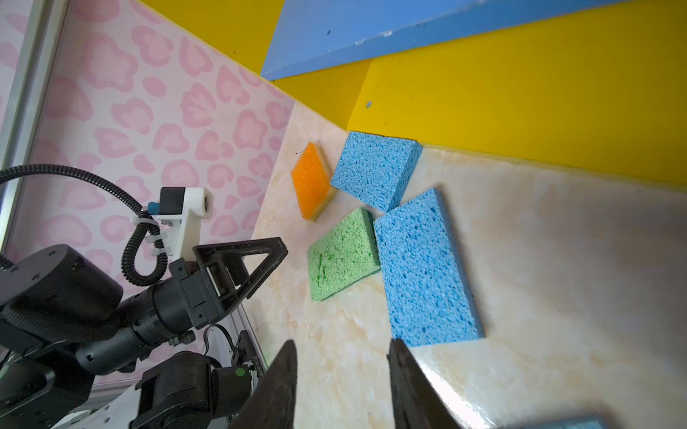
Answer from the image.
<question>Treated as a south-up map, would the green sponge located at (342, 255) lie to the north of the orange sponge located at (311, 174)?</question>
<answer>yes</answer>
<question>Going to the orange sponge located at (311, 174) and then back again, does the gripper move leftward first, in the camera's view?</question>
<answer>yes</answer>
